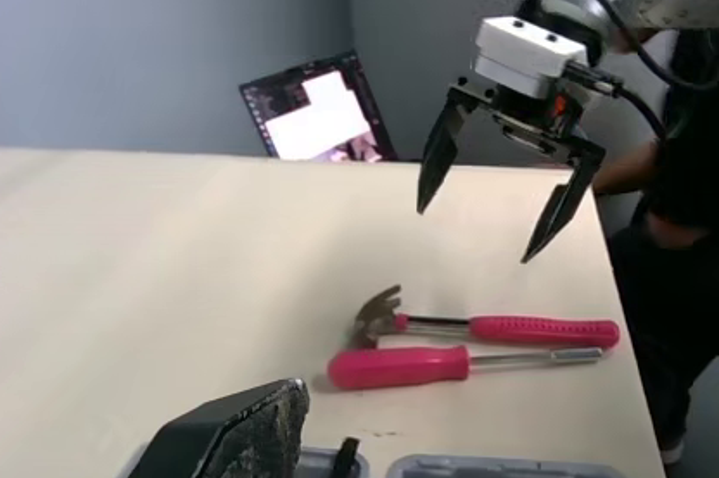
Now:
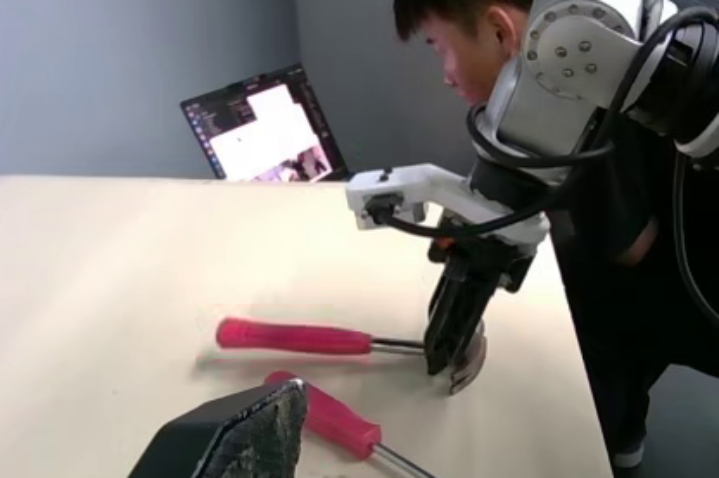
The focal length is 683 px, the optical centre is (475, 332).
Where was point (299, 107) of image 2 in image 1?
[352, 94]
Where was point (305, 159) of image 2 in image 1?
[356, 144]
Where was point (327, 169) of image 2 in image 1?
[378, 155]
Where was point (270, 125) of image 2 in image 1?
[323, 110]
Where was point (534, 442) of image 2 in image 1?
[580, 410]
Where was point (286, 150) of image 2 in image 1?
[338, 136]
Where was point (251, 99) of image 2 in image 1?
[306, 84]
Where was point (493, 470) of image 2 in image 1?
[539, 434]
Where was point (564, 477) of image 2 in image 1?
[609, 444]
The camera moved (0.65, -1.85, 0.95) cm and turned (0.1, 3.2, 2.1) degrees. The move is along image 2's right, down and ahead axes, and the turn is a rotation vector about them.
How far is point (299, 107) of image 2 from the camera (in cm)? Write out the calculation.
Same point in image 1: (352, 94)
Lens distortion: small
Without the rotation = (352, 94) rotated by (-0.1, -3.2, -2.1) degrees = (304, 98)
Shift in y = 98 − 107 = -9 px, too small to triangulate
Depth ≈ 112.3 cm
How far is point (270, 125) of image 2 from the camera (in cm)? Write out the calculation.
Same point in image 1: (323, 110)
Lens distortion: small
Without the rotation = (323, 110) rotated by (-0.1, -3.2, -2.1) degrees = (274, 115)
Shift in y = 115 − 125 = -10 px
Pixels from centre = 115 − 332 = -217 px
Depth = (focal length × move down − pixels from centre × move ahead) ÷ shift = (683 × (-1.85) − (-217) × 0.95) ÷ (-10) = (-1263.55 − (-206.15)) ÷ (-10) = -1057.4 ÷ (-10) = 105.7 cm
